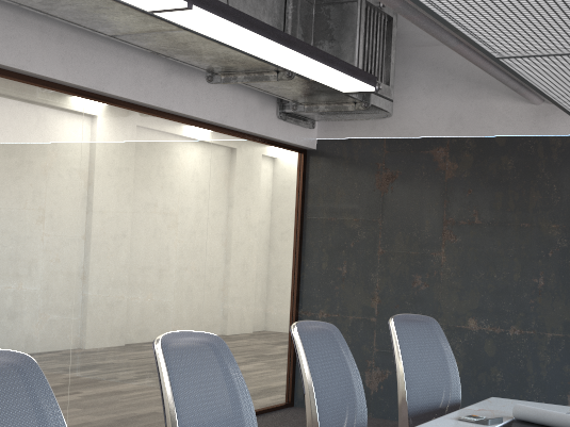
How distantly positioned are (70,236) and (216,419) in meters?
3.28

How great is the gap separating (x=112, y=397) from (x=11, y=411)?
430cm

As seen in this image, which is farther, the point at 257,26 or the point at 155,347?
the point at 257,26

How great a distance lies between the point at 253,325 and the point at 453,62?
2.90 m

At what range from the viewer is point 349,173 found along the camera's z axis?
876 cm

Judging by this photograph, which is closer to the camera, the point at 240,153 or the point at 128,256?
the point at 128,256

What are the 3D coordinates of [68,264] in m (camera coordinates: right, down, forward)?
(-1.40, 0.33, 6.11)

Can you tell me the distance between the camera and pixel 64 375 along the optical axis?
6.09 metres

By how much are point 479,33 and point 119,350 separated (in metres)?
3.91

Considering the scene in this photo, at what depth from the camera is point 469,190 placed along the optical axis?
323 inches

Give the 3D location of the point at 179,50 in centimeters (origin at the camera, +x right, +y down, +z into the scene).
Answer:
(-66, -101, 592)

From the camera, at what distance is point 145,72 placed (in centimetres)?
659

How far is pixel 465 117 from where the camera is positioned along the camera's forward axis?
8.27 meters

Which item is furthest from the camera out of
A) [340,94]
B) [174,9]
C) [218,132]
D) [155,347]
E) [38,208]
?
[218,132]

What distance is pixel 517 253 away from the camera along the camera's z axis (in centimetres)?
798

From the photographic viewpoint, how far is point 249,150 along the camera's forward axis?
810 cm

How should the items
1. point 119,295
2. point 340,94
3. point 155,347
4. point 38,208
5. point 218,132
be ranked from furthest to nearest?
point 218,132 > point 340,94 > point 119,295 > point 38,208 > point 155,347

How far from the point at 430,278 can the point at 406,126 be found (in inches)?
54.5

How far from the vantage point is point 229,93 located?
298 inches

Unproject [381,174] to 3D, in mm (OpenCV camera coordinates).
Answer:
(880, -356, 8604)

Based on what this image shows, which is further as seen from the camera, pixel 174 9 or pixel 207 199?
pixel 207 199

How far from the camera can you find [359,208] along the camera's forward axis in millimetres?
8692

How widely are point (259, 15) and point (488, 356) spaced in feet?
12.1
